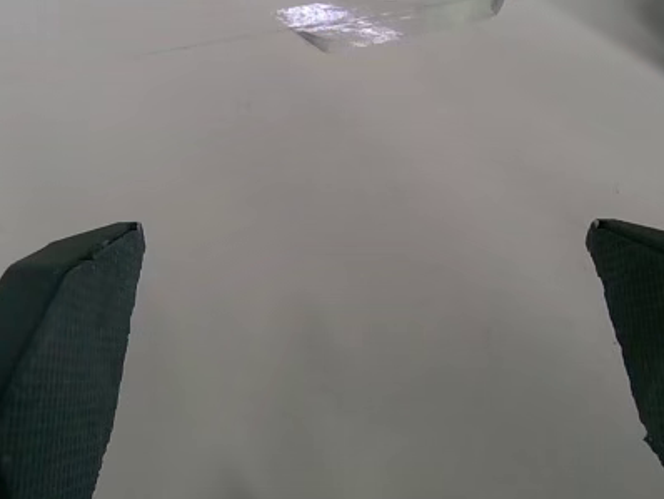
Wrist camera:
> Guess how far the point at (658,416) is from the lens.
Around 3.5 in.
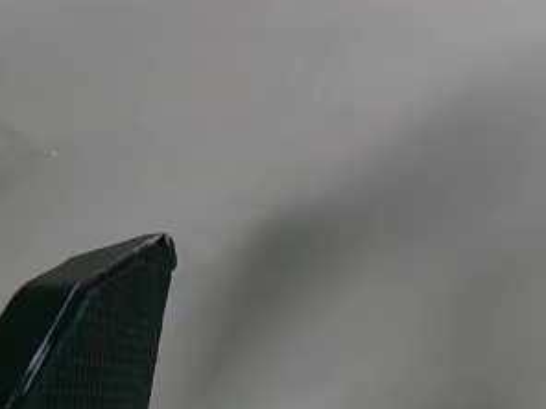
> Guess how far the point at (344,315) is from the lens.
Around 5.3 in.
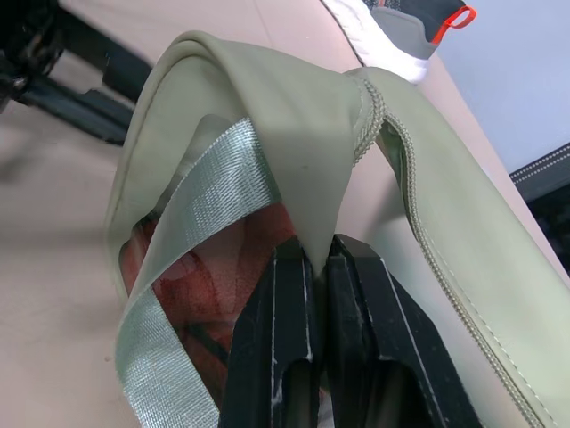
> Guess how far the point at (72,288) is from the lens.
Around 6.5 in.
